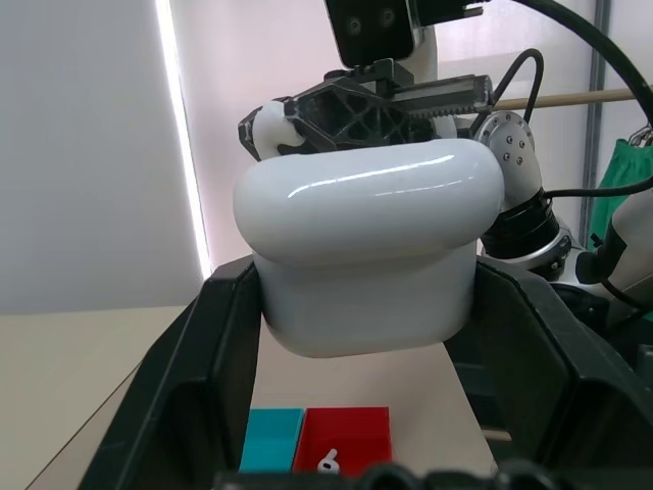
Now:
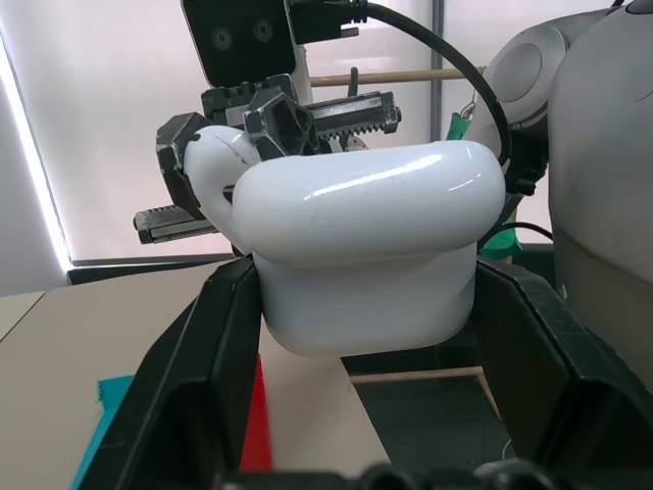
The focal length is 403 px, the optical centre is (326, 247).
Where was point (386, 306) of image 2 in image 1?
moved
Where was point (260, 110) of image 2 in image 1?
moved
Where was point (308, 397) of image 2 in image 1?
[445, 450]
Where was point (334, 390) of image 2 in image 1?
[474, 447]
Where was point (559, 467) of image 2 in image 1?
on the gripper
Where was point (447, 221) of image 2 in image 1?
moved
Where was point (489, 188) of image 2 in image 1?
on the gripper
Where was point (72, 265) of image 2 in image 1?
hidden
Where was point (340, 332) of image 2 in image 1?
moved
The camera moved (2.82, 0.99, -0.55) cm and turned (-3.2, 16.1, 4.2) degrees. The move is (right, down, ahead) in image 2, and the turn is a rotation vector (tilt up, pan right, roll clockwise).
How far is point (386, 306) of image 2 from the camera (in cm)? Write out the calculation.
Match in image 1: it moved, so can't triangulate
Depth ≈ 8.9 cm
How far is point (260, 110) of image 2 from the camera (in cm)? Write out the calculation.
Match in image 1: it moved, so can't triangulate
Depth ≈ 9.2 cm
